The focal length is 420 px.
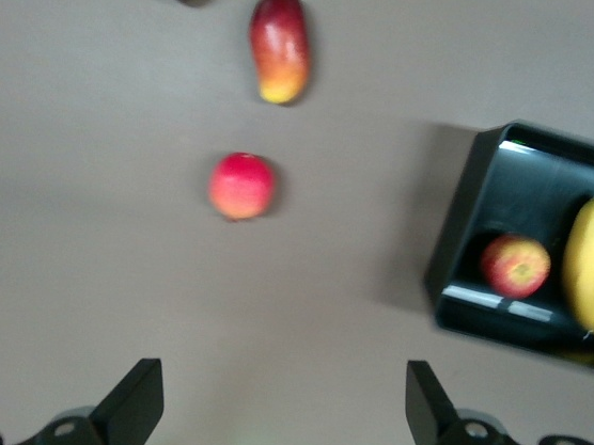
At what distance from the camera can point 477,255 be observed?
0.547 metres

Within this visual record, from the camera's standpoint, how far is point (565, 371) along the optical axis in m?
0.579

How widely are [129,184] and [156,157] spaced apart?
0.053 m

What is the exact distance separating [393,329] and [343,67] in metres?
0.357

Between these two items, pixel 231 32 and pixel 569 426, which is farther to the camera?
pixel 569 426

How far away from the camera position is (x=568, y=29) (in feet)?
1.558

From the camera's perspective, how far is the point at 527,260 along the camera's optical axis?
0.473m

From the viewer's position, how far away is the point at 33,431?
0.663 metres

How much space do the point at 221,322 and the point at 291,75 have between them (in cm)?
35.0

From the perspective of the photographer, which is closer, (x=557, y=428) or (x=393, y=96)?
(x=393, y=96)

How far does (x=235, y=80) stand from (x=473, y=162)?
306mm

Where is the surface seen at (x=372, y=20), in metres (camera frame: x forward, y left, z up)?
(0.489, -0.090, 0.240)

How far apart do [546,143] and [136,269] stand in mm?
554

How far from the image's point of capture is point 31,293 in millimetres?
605

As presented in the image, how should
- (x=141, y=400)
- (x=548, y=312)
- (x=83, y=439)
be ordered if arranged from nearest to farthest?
(x=83, y=439) < (x=141, y=400) < (x=548, y=312)

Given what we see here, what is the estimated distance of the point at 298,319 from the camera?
0.585 metres

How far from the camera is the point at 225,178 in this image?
48.1 cm

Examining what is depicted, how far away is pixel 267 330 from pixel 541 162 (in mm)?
427

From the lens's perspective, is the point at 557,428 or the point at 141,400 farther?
the point at 557,428

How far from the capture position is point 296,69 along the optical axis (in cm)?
46.1

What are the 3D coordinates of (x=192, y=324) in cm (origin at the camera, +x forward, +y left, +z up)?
(59.9, 15.0, -14.8)

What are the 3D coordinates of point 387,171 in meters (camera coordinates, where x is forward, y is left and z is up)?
(0.529, -0.116, 0.066)

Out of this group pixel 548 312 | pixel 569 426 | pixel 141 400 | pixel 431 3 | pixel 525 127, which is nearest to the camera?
pixel 141 400
